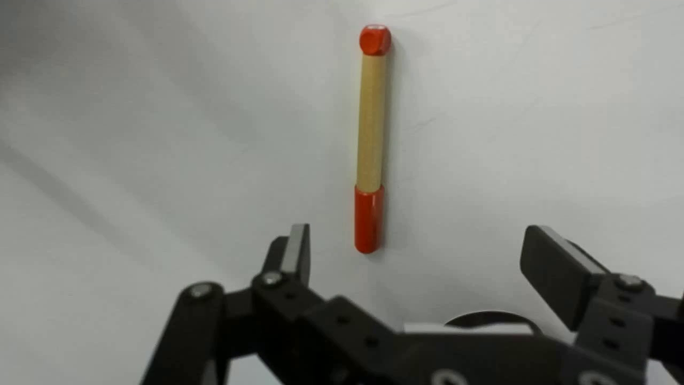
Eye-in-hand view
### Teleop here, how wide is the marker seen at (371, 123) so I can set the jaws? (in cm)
1.4 cm

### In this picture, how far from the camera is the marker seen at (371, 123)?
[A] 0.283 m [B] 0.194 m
B

